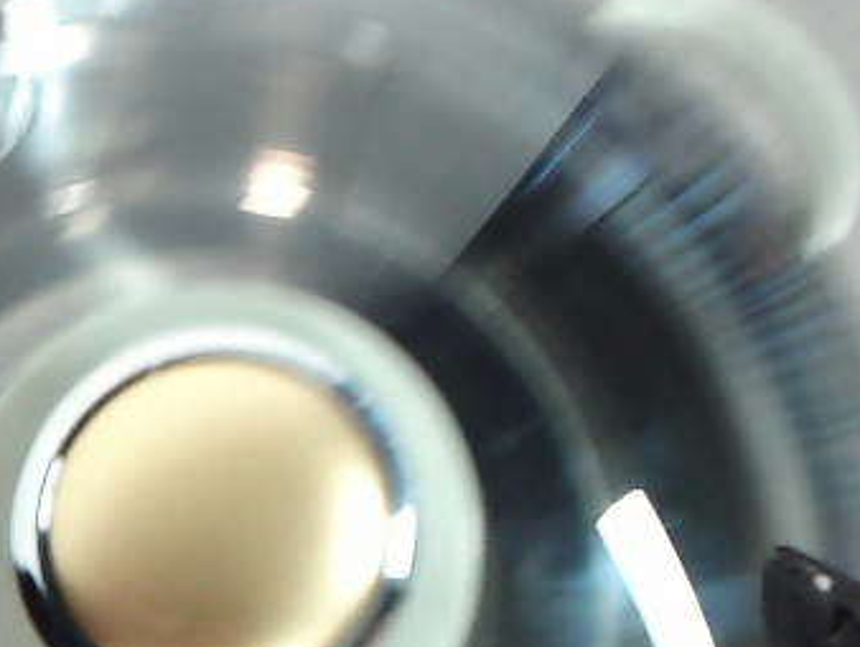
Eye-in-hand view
Question: Does the lid at 108,210 lie on the left-hand or right-hand side of the gripper? Use a full sentence.
Answer: In the photo, the lid at 108,210 is found to the left of the gripper.

Question: Forward gap along the tool axis between gripper tips and the lid at 108,210, in meters? Roughly is fine. Use a full sentence.
Answer: Looking down the gripper's axis, the fingertips are behind the lid at 108,210 by 0.13 meters.

